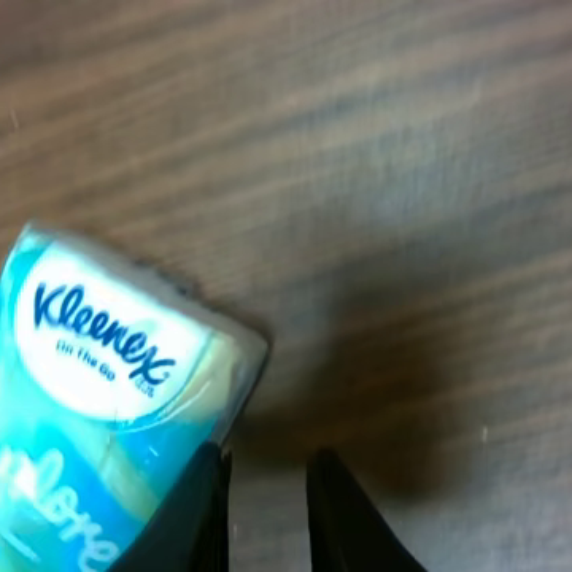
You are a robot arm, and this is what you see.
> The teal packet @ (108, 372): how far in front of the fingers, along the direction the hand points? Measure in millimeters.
5 mm
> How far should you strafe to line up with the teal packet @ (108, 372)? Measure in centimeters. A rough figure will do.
left: 3 cm
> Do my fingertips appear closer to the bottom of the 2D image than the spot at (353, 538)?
no
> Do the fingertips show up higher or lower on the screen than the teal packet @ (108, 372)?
lower
